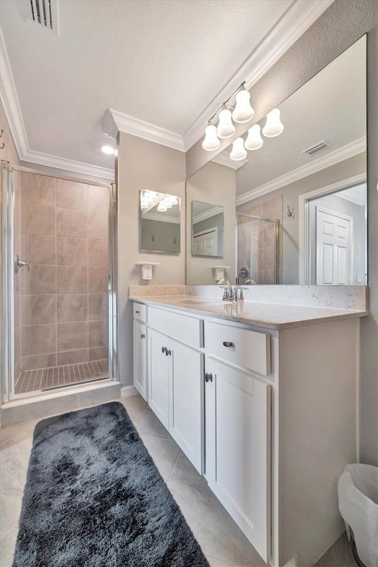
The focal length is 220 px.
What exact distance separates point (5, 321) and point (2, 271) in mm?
373

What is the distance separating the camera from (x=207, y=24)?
4.13ft

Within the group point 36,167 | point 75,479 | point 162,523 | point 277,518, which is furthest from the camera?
point 36,167

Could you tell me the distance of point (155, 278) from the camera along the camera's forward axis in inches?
85.5

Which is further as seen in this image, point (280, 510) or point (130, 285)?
point (130, 285)

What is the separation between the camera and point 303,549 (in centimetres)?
77

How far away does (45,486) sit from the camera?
1086 mm

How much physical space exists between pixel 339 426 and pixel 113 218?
2121mm

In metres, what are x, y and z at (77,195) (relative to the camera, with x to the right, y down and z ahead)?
(-1.36, -1.07, 2.73)

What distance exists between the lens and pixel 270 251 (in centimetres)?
142

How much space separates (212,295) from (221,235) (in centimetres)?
52

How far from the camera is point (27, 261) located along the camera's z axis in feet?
8.14

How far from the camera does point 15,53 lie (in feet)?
4.62

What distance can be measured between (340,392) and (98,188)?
3.05 m

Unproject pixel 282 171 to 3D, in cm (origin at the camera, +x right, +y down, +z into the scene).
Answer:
(56, -67, 135)

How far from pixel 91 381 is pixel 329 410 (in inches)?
71.8

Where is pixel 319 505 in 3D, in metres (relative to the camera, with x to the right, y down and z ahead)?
(0.47, 0.80, 0.80)

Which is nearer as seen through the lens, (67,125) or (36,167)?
(67,125)

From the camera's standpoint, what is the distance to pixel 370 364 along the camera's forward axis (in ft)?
3.06

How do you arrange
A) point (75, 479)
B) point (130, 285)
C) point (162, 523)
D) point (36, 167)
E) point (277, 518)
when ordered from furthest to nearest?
point (36, 167), point (130, 285), point (75, 479), point (162, 523), point (277, 518)

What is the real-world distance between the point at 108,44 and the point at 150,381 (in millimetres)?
2183

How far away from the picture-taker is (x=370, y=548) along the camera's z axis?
76 centimetres

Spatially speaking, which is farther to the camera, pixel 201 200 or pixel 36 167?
pixel 36 167
